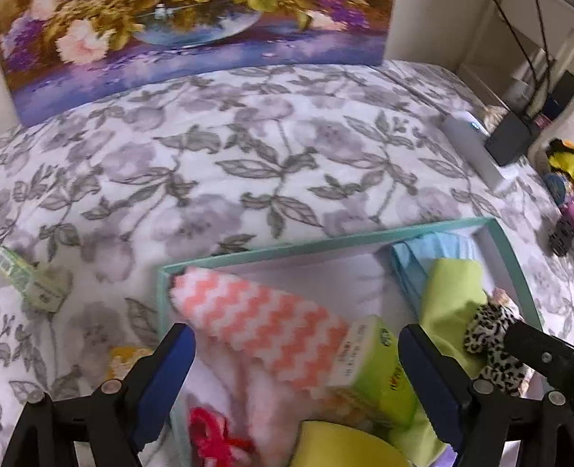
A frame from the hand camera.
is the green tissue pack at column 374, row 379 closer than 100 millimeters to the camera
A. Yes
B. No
B
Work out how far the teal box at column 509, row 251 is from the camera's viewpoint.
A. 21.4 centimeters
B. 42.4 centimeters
A
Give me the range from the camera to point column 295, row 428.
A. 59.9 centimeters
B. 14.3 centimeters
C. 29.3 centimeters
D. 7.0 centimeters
B
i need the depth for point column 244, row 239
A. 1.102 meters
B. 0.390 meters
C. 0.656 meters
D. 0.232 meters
D
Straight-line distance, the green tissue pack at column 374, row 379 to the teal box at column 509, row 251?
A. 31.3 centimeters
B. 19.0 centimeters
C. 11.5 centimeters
B
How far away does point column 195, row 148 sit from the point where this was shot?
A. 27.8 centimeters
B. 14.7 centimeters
A
